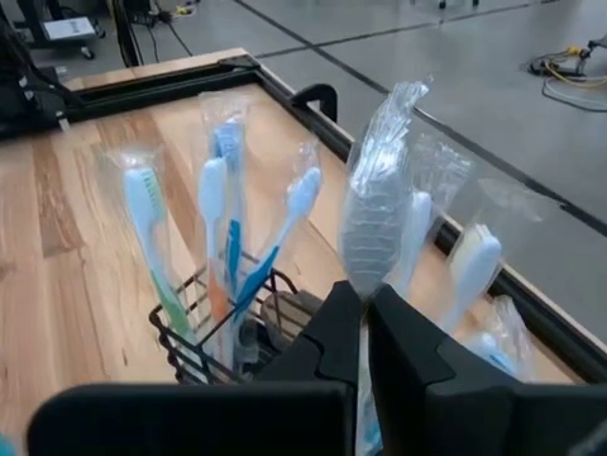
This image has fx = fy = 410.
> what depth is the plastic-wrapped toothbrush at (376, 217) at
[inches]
3.6 inches
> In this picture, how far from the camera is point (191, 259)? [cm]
41.9 centimetres
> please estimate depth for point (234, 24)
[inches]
147.7 inches
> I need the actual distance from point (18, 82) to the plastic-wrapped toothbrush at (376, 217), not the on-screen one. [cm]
67.2 centimetres
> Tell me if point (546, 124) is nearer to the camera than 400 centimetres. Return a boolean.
true
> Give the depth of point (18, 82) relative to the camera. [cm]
58.3 centimetres
